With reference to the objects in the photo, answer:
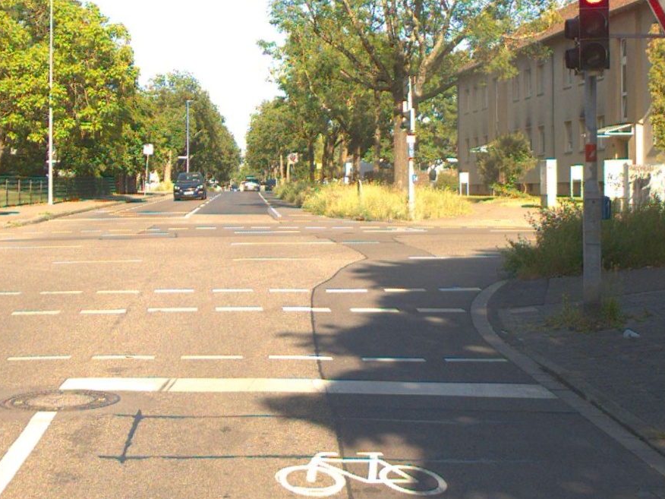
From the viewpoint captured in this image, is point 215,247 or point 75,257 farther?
point 215,247

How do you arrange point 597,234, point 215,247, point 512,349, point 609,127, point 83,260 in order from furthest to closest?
point 609,127, point 215,247, point 83,260, point 597,234, point 512,349

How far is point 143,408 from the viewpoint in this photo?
7.79 meters

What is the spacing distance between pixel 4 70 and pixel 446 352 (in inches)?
1741

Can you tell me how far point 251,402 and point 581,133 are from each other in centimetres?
4731

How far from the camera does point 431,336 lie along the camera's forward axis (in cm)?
1123

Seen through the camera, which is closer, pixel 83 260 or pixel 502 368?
pixel 502 368

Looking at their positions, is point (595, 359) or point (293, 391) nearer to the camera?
point (293, 391)

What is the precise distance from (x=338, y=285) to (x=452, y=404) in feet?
25.0

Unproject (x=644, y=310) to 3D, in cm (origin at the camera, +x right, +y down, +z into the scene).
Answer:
(300, 55, 1200)

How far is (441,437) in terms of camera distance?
709 cm

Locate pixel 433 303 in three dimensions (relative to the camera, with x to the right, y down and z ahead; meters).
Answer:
(1.12, 0.57, 13.65)

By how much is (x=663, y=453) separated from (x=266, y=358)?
148 inches

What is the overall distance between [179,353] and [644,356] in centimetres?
369

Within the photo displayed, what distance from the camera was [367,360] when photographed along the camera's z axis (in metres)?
9.84

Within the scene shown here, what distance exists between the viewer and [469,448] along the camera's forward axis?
6925 mm

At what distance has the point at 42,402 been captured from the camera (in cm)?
792

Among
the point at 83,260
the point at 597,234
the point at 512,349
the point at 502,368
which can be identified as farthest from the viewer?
the point at 83,260

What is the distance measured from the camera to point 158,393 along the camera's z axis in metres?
8.14

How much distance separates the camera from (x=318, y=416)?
7665 mm

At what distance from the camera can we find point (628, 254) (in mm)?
15993

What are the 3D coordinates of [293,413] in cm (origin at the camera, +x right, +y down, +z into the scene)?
(-24, 96, 763)

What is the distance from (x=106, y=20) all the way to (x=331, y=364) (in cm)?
5461
